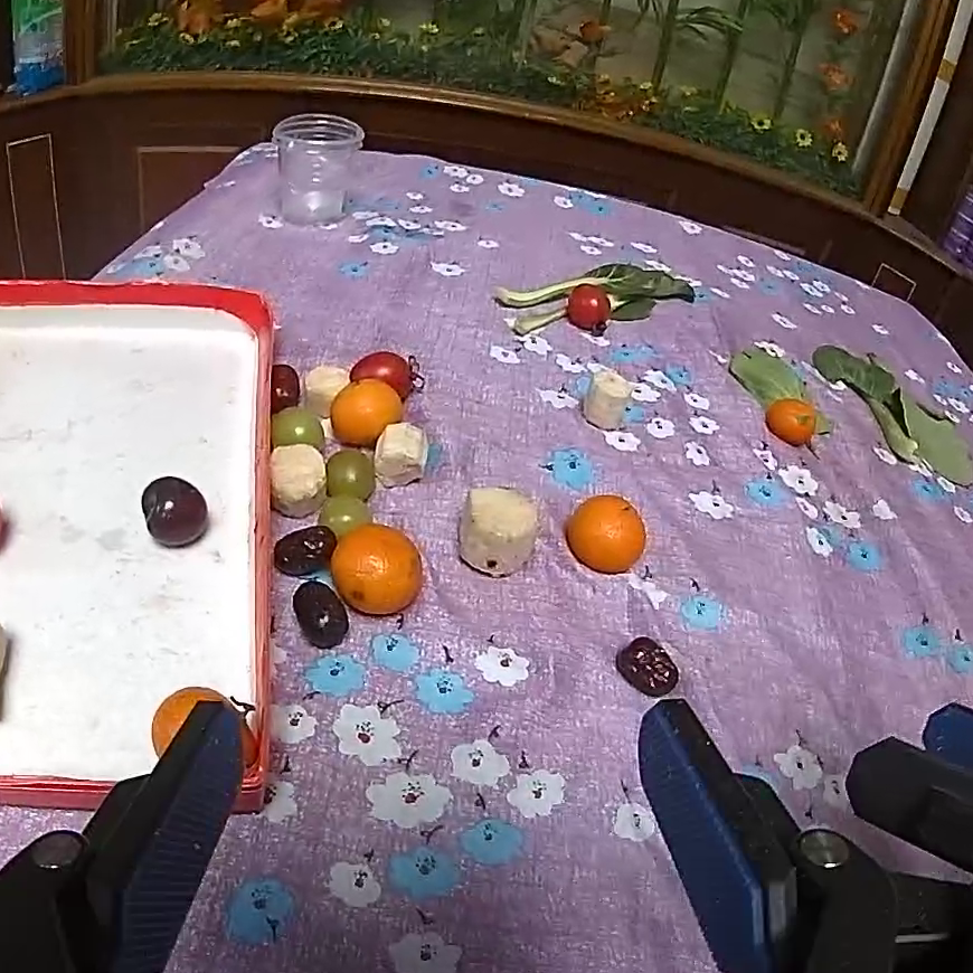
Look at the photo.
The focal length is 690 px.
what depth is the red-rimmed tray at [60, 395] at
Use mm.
I'd estimate 324mm.

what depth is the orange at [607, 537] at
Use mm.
I'd estimate 300mm.

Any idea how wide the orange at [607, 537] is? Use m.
About 0.037m.

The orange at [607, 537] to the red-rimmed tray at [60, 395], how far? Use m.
~0.287m

